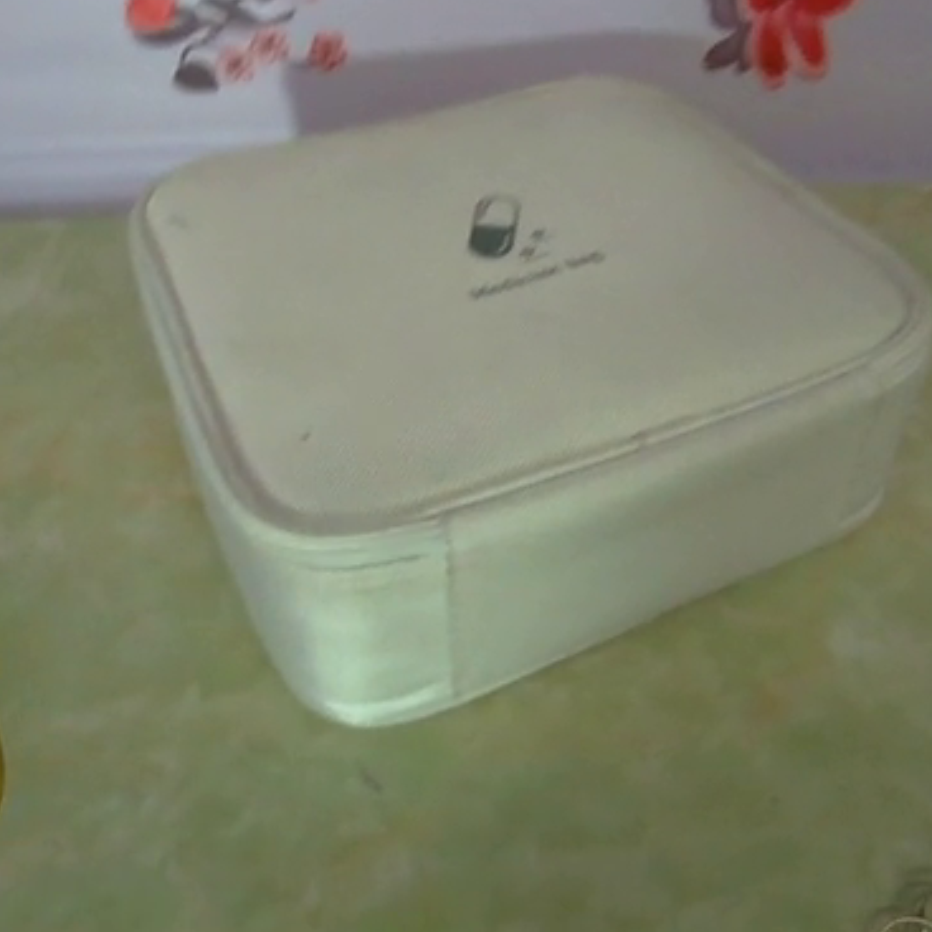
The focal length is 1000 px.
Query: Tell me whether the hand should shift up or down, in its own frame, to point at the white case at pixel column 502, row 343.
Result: down
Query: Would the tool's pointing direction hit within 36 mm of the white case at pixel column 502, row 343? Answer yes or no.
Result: No.
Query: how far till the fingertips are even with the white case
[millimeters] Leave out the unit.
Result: 223
